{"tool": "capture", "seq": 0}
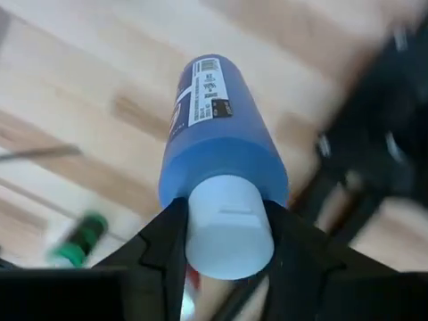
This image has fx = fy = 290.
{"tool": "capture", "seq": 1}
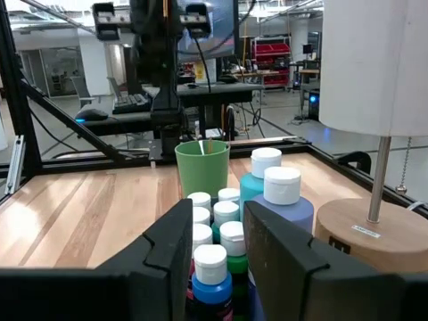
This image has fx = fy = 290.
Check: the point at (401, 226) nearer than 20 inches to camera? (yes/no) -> Yes
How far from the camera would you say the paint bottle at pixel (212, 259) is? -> ~8.8 inches
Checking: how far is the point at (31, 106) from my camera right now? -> ~28.4 inches
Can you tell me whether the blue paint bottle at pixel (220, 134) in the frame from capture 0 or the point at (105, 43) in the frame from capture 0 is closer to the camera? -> The blue paint bottle at pixel (220, 134) in the frame from capture 0
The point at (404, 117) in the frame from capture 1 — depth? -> ~11.7 inches
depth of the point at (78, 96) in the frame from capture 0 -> ~11.1 inches
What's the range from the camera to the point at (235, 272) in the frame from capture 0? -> ~3.5 inches
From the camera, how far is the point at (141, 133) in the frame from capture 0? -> ~11.6 inches
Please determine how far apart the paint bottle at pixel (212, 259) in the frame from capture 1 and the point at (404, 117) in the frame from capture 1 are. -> ~9.2 inches
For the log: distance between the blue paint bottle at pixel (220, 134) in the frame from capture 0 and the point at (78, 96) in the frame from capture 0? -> ~9.3 inches
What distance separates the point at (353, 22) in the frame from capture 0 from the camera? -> ~10.4 inches
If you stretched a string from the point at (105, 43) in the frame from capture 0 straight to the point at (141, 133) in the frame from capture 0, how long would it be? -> ~3.6 inches
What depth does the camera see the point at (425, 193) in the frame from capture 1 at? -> ~87.6 inches
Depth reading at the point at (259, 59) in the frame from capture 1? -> ~202.9 inches
